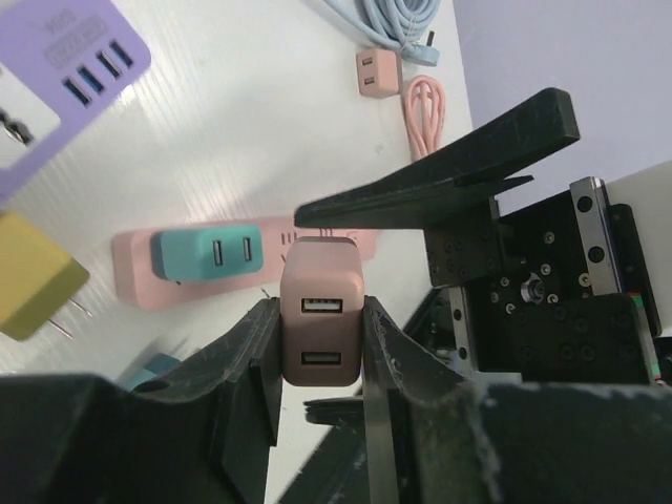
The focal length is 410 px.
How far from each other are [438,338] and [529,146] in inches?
15.86

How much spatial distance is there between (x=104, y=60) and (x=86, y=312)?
0.422 feet

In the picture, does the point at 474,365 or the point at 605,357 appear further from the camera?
the point at 474,365

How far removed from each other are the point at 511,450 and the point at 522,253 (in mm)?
174

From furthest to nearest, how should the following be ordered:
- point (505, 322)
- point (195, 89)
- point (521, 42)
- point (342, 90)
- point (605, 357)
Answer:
1. point (521, 42)
2. point (342, 90)
3. point (195, 89)
4. point (505, 322)
5. point (605, 357)

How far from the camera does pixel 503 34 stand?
0.599 meters

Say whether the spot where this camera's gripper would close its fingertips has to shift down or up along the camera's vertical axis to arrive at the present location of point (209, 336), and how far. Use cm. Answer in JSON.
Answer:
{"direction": "down", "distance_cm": 3.9}

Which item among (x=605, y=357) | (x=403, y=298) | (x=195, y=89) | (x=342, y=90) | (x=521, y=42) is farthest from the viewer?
(x=521, y=42)

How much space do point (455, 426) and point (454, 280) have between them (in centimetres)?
18.2

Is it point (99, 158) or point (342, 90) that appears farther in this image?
point (342, 90)

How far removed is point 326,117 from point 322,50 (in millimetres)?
57

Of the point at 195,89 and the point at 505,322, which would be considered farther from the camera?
the point at 195,89

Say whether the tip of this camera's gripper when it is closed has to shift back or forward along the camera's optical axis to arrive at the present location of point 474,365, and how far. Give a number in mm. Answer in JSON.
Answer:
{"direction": "forward", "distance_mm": 54}

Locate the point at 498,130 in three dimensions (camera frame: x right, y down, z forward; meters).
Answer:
(0.063, -0.050, 0.164)

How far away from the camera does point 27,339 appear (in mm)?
180

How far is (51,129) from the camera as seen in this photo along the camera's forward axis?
0.587 ft

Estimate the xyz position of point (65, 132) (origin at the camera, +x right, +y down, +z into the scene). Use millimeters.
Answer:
(-124, -55, 183)

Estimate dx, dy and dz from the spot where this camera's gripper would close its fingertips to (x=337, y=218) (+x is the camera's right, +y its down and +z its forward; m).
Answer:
(0.003, -0.033, 0.041)

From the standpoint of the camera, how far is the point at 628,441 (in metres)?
0.031

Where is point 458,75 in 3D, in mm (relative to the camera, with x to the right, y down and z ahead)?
(176, -270, 609)

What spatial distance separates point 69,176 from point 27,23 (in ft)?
0.229

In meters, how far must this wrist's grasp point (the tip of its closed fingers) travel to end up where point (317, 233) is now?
0.176

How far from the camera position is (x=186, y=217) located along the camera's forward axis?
0.265 metres

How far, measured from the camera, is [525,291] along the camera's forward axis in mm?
184

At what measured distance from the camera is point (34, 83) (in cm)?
17.3

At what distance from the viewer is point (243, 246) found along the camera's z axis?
0.210 m

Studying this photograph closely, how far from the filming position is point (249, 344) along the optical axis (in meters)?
0.095
